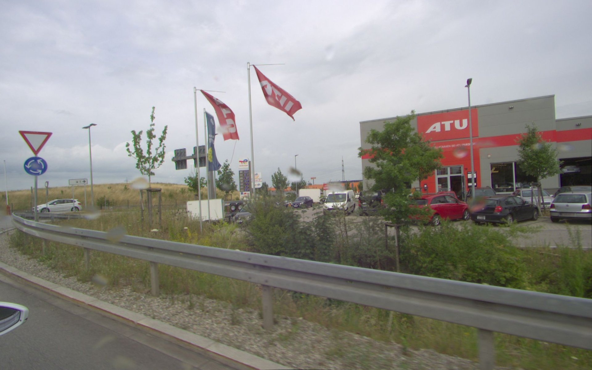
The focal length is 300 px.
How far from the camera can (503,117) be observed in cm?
2883

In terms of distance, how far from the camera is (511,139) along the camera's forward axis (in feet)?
93.9

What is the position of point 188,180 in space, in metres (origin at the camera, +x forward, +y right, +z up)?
(28.44, -10.12, 0.89)

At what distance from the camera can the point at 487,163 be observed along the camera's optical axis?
1158 inches

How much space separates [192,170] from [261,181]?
11198 millimetres

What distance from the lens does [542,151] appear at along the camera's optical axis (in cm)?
1713

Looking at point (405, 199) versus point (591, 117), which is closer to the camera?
point (405, 199)

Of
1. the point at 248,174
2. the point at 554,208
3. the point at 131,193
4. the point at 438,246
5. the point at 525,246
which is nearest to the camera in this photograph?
the point at 438,246

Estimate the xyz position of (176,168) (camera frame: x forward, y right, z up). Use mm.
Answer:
(47253, -18677, 3333)

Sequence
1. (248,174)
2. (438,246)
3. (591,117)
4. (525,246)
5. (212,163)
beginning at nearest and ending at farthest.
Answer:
(438,246), (525,246), (212,163), (591,117), (248,174)

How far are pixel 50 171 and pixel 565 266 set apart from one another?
15780 mm

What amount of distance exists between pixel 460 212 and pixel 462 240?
379 inches

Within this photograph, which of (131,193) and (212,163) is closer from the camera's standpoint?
(212,163)

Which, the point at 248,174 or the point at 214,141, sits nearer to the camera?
the point at 214,141

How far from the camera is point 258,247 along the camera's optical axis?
11.2m

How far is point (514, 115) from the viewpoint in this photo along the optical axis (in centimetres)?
2849

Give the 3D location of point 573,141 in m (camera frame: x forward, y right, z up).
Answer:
(27.59, 25.27, 4.34)

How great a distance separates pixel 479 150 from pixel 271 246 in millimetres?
27113

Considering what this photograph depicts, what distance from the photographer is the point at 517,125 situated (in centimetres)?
2839

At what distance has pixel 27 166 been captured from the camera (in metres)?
9.35

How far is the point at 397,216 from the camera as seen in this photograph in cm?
1004

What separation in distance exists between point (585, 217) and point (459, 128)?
1849 cm

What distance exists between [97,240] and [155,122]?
29.2 ft
